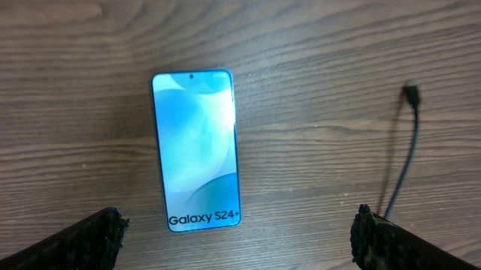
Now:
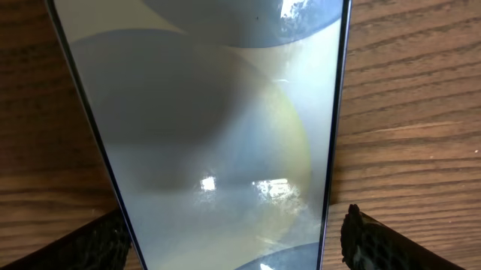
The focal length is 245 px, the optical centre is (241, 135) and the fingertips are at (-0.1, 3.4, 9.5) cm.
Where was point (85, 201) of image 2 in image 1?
[147, 151]
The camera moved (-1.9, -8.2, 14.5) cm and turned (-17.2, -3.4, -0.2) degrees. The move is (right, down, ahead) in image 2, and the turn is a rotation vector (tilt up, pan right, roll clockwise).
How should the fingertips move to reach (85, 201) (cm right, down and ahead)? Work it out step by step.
Match in image 1: (147, 151)
Lens distortion: small
Corrected for the turn = (147, 151) rotated by (17.2, 3.4, 0.2) degrees = (161, 76)
Parallax in y = 76 − 201 = -125 px
Pixels from centre = 76 − 135 = -59 px
Depth = (focal length × move down − pixels from centre × move ahead) ÷ parallax = (245 × (-8.2) − (-59) × 14.5) ÷ (-125) = (-2009 − (-855.5)) ÷ (-125) = -1153.5 ÷ (-125) = 9.2 cm
Right of the camera = (x − centre x) × depth ÷ focal length = (85 − 241) × 9.2 ÷ 245 = -5.9 cm
Down from the camera = (y − centre y) × depth ÷ focal length = (201 − 135) × 9.2 ÷ 245 = 2.5 cm
Offset = (right, down, depth) − fingertips = (-5.9, 2.5, 9.2) − (-0.1, 3.4, 9.5) = (-5.8, -0.9, -0.3) cm
Between the fingers? no
